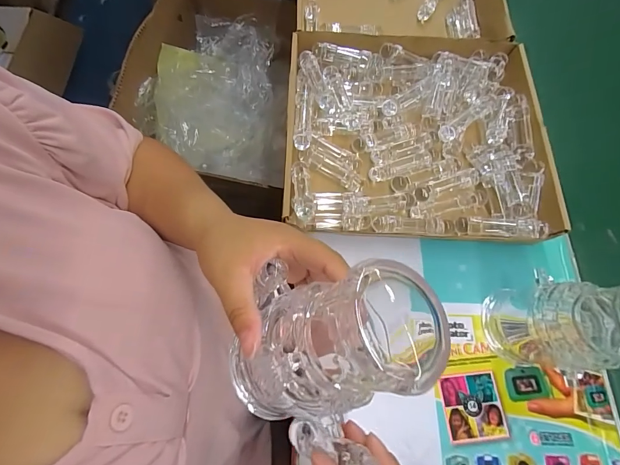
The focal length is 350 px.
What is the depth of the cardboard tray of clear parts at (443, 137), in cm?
45.3
